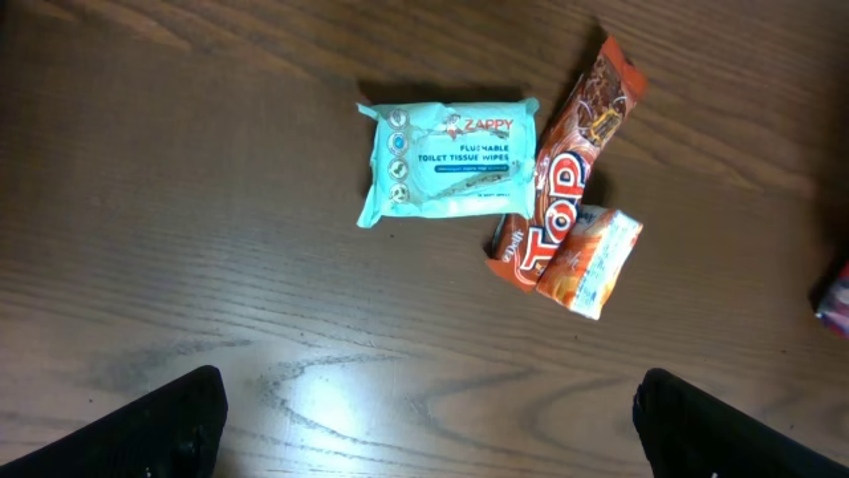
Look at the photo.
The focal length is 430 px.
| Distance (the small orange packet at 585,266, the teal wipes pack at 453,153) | 5 inches |
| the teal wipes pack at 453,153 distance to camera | 11 inches |
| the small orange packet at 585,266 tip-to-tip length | 3 inches |
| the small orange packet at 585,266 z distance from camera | 11 inches |
